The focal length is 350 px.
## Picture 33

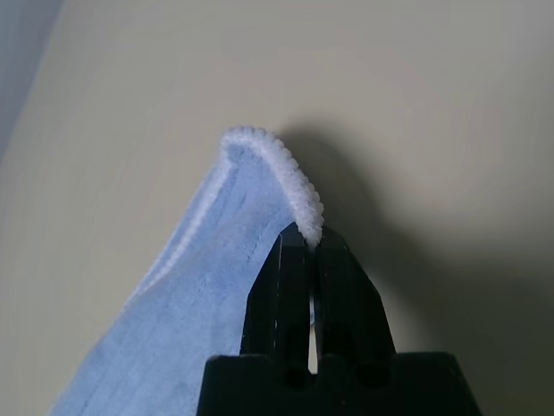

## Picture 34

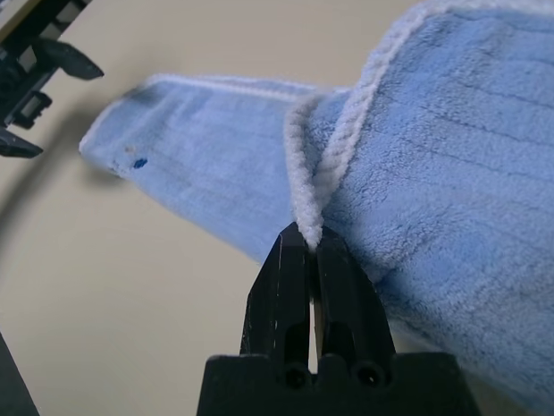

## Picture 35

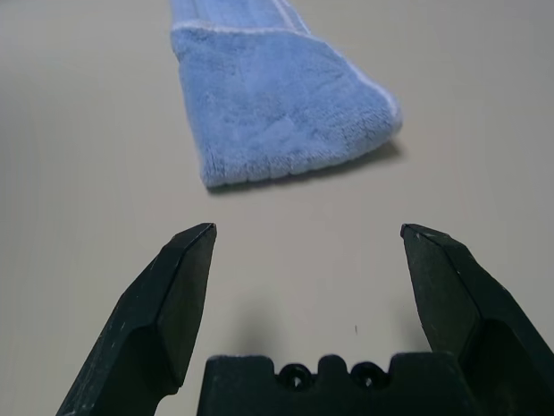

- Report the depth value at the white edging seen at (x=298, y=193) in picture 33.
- Depth: 12.8 cm.
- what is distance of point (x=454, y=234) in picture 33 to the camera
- The camera is 11.6 cm from point (x=454, y=234) in picture 33.
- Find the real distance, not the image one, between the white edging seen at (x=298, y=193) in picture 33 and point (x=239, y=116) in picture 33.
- Around 10.5 cm, point to point.
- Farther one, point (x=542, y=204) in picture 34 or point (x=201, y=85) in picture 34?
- Point (x=201, y=85) in picture 34 is farther.
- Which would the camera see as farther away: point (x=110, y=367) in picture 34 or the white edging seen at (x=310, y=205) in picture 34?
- Point (x=110, y=367) in picture 34 is farther.
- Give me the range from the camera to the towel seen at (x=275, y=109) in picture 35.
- The depth is 23.1 cm.
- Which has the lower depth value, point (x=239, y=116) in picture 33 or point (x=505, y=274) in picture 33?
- Point (x=505, y=274) in picture 33 is the nearer one.
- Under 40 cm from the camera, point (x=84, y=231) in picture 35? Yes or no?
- Yes.
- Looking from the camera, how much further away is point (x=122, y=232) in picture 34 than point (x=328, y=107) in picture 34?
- 6.1 cm behind.
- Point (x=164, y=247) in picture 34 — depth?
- Approximately 23.3 cm.
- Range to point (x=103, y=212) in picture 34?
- Maybe 28.3 cm.
